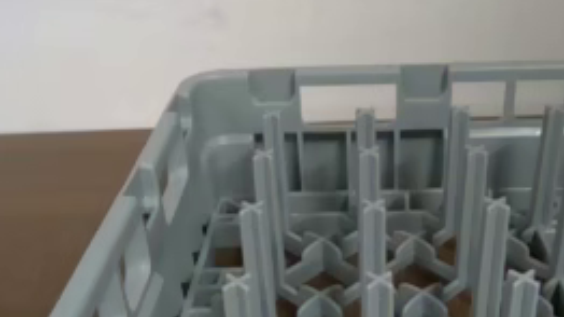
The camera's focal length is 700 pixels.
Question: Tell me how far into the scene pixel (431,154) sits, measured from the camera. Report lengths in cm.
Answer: 46.2

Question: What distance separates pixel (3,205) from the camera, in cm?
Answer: 52.8

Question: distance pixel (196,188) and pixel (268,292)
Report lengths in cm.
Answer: 10.3

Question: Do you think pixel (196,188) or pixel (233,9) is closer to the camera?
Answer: pixel (196,188)

